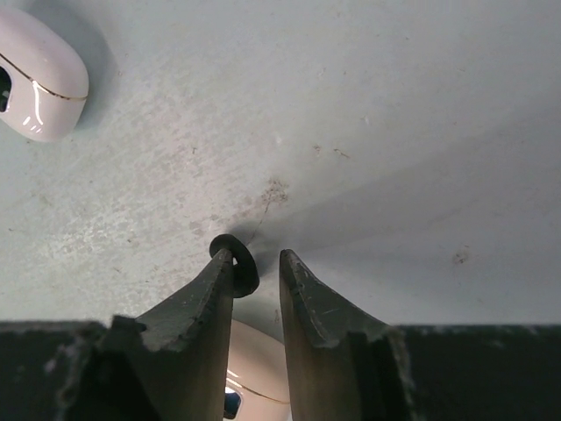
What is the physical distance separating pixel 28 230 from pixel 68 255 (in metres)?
0.029

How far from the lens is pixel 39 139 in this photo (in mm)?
156

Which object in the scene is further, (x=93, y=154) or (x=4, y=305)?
(x=4, y=305)

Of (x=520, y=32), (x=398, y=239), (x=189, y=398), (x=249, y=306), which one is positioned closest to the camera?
(x=189, y=398)

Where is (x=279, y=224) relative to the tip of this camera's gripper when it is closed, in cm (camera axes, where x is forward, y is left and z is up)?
(0.4, -1.0, 1.3)

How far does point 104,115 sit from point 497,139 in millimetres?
153

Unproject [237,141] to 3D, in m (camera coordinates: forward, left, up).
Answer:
(0.148, 0.017, 0.027)

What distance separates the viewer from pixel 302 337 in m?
0.079

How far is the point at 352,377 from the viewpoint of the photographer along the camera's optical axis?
1.95 inches

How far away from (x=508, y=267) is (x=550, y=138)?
1.74 inches

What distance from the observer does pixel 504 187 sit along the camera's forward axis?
0.127 metres

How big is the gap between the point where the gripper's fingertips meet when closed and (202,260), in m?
0.033

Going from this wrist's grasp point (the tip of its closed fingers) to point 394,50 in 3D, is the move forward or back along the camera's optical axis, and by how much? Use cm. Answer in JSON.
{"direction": "back", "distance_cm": 2.5}

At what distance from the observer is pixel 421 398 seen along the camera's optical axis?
0.032 metres

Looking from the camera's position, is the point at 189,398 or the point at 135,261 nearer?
the point at 189,398

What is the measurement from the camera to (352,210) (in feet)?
0.470

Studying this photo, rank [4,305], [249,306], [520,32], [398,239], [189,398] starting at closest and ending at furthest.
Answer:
[189,398]
[520,32]
[398,239]
[249,306]
[4,305]

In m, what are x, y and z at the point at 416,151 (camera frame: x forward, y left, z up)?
(0.131, -0.046, 0.020)

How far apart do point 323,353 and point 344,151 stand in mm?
94

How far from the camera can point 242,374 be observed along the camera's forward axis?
152mm

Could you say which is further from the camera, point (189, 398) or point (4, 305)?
point (4, 305)

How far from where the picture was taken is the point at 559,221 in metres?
0.125

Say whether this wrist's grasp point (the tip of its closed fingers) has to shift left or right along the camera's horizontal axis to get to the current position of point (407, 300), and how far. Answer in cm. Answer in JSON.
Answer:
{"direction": "right", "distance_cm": 5.9}

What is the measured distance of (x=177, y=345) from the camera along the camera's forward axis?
0.196 feet

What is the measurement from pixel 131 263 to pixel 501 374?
177 mm

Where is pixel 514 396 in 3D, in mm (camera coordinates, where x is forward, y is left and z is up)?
(32, -19, -15)

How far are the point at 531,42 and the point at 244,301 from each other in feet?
0.454
